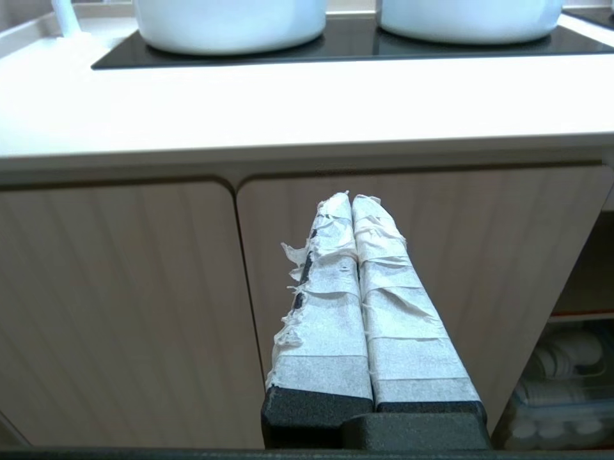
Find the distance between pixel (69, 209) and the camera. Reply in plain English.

426 millimeters, roughly.

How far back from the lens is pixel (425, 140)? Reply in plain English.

Its depth is about 398 millimeters.

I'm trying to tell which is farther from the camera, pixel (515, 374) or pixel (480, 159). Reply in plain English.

I'd go with pixel (515, 374).

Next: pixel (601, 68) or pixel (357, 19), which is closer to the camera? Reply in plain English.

The closer one is pixel (601, 68).

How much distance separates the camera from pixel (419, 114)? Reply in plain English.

447 millimeters from the camera.

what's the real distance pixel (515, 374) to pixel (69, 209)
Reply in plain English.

Roughly 666 millimeters.

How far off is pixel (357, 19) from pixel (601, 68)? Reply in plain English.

Estimated: 445 millimeters.

